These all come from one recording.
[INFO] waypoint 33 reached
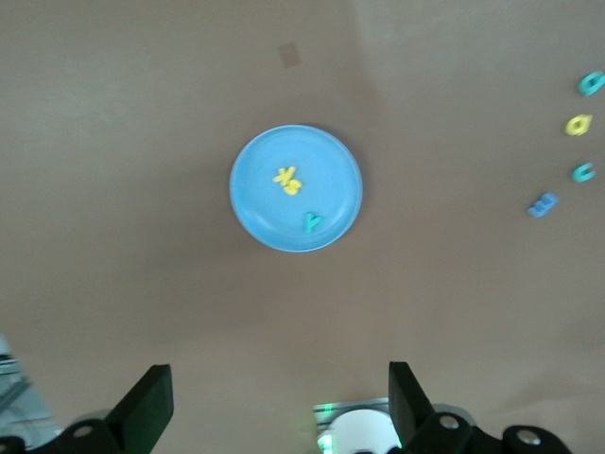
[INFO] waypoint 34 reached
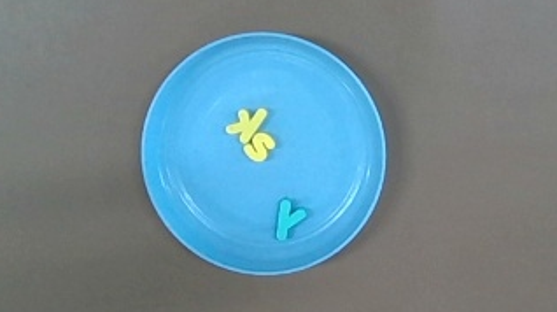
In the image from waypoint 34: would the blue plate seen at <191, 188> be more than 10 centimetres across yes
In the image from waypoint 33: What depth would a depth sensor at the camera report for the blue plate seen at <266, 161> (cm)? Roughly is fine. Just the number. 56
